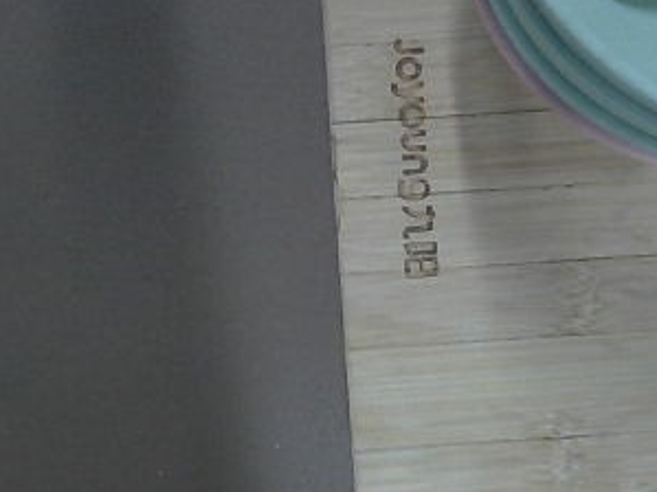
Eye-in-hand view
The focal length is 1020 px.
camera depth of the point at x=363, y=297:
11.8 in
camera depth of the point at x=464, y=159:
11.6 in
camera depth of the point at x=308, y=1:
11.9 in
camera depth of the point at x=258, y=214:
12.1 in
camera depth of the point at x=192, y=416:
12.3 in
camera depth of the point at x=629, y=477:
11.9 in
